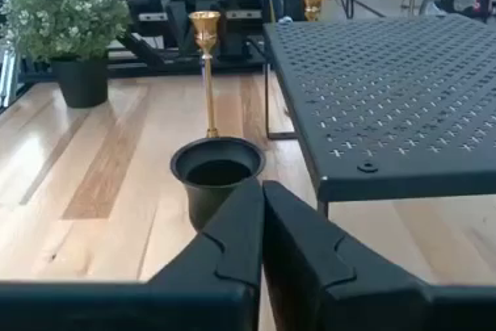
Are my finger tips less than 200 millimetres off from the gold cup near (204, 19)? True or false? False
